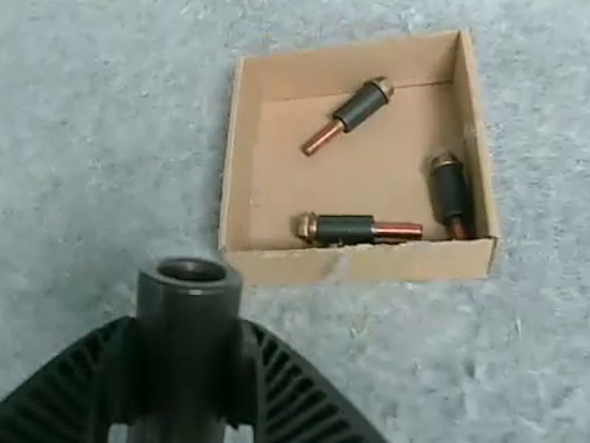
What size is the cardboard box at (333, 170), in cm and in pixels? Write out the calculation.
Physical span ~ 15.2 cm
Edges: (223, 184), (488, 151)
Span in the image = sqrt((488 - 223)**2 + (184 - 151)**2) = 267 px
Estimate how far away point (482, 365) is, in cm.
36.0
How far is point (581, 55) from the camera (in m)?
0.440
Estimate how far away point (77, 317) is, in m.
0.440
